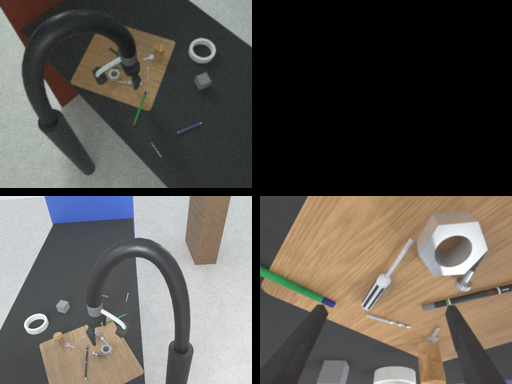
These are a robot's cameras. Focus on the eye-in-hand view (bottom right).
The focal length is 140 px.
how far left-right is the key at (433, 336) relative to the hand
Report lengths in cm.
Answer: right by 6 centimetres
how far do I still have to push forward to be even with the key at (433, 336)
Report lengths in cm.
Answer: 4 centimetres
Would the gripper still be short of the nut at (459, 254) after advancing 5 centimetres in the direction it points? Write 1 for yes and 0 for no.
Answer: 0
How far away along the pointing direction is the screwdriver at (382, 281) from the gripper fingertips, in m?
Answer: 0.02 metres
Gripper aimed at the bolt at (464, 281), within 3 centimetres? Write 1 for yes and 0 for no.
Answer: 0
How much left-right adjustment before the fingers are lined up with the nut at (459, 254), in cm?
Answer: right by 5 centimetres
